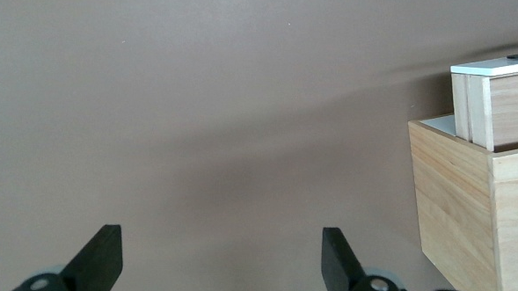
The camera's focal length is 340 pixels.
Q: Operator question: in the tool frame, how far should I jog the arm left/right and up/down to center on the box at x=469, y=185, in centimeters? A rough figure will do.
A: It's 31 cm right and 7 cm down in the gripper's frame.
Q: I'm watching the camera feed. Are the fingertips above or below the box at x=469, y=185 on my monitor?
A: In the photo, the fingertips are below the box at x=469, y=185.
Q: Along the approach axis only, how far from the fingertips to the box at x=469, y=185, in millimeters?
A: Approx. 281 mm.
